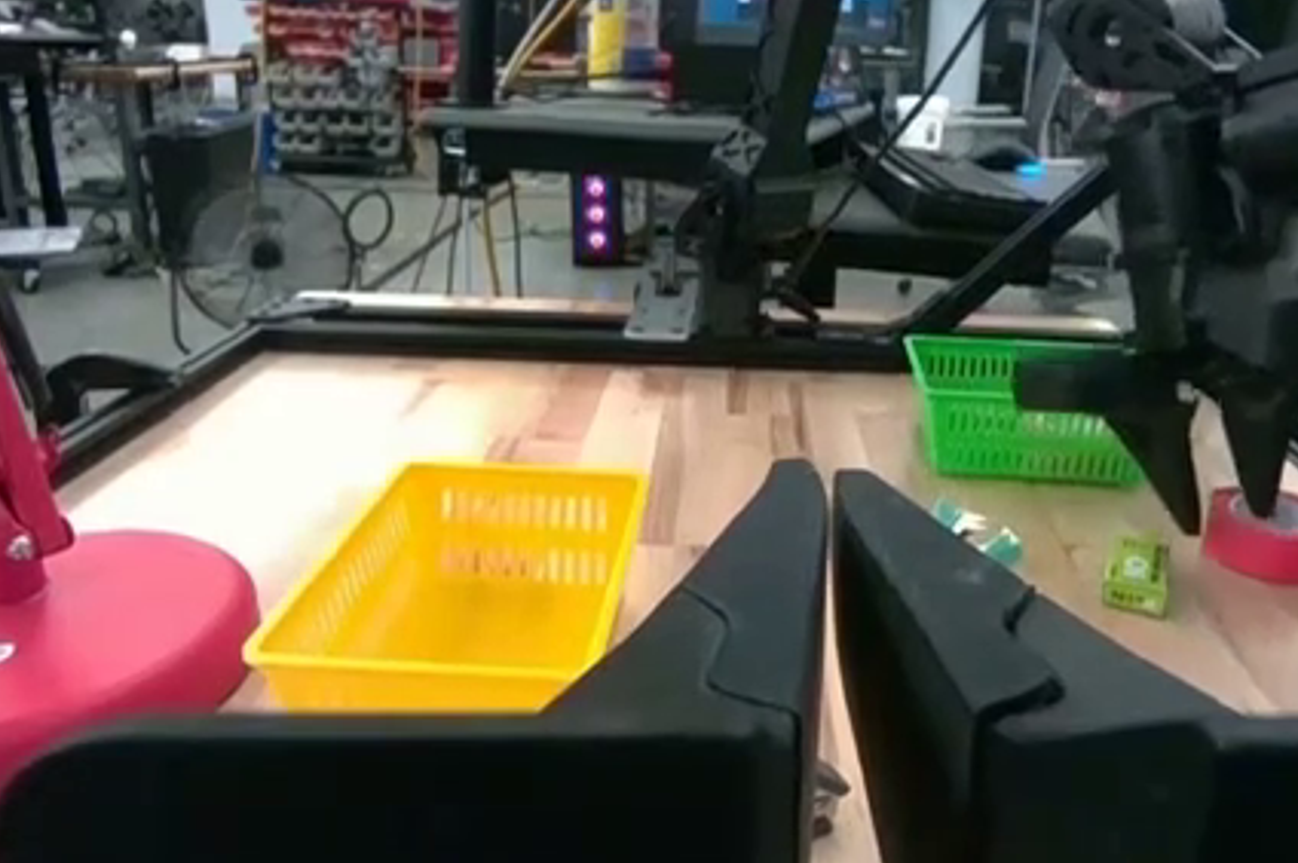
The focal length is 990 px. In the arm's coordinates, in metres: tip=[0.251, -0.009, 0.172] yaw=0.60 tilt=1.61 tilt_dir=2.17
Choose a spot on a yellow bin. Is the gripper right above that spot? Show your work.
Yellow bin: at (454, 579)
Going straight down, the gripper lands: below the picture
Offset right in the picture ≈ -0.133 m
Offset up in the picture ≈ 0.294 m
Picture right, in the arm's axes = (cos(yaw), sin(yaw)) = (cos(0.60), sin(0.60)) = (0.825, 0.565)
Picture up, in the arm's axes = (-sin(yaw), cos(yaw)) = (-0.565, 0.825)
Move = offset right · picture right + offset up · picture up = -0.133 · (0.825, 0.565) + 0.294 · (-0.565, 0.825) = (-0.276, 0.167) m
New position = tip + move = (0.251, -0.009) + (-0.276, 0.167) = (-0.025, 0.158) m
Distance to move = √((-0.276)² + 0.167²) = 0.323 m
Lined up (within 0.02 m)? 0.323 ≥ 0.02, so no
